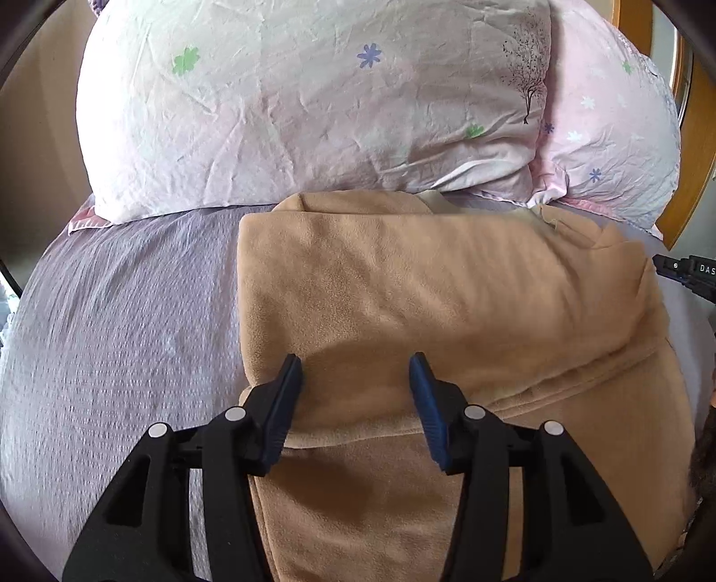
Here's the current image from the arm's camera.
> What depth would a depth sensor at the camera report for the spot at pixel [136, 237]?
around 19cm
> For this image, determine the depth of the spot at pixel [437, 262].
around 17cm
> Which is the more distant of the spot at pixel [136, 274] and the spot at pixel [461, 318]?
the spot at pixel [136, 274]
